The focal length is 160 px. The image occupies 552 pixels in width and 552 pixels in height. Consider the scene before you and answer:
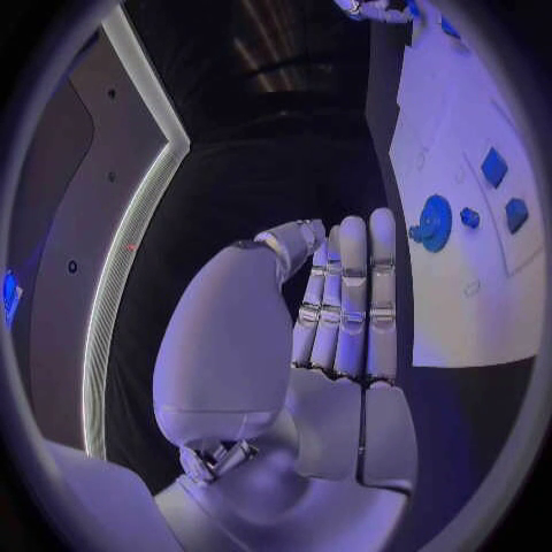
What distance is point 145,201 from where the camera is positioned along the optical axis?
962 mm

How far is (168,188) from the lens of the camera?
1.076m

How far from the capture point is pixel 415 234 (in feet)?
0.583

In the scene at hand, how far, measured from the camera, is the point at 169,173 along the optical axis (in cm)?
107.8

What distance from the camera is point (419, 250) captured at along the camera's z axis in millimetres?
192
